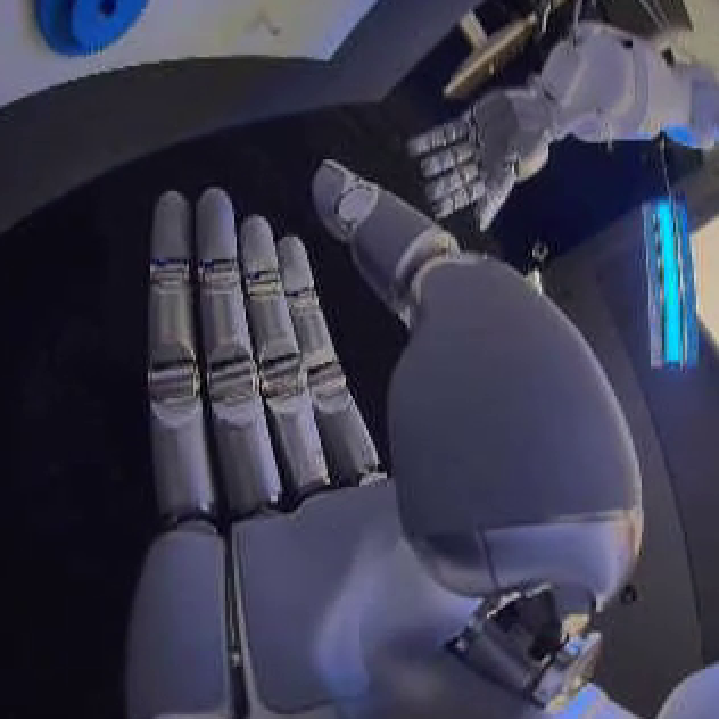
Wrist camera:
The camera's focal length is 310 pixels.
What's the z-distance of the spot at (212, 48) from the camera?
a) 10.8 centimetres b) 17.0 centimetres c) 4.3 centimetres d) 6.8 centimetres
b)
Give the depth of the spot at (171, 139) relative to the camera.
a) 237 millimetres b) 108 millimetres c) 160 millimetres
a)
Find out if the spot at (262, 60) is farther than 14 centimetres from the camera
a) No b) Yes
b)
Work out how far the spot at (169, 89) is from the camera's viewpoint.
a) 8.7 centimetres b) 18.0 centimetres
b)
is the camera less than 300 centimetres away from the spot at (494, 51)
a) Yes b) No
a)
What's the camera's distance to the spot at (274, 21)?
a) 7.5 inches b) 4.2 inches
a)
